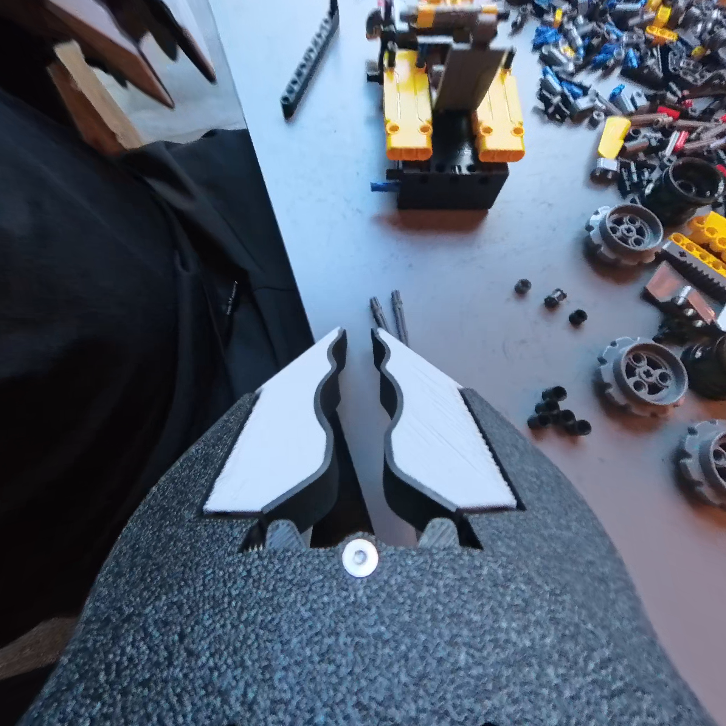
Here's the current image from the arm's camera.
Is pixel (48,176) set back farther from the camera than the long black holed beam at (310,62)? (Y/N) N
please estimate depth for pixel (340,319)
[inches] 6.4 inches.
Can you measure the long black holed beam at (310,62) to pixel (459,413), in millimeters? Around 252 millimeters.
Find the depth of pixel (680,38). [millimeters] Around 221 millimeters.
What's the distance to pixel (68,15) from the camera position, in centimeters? Roughly 16.4 centimeters.
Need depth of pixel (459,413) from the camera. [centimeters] Approximately 8.8 centimeters.
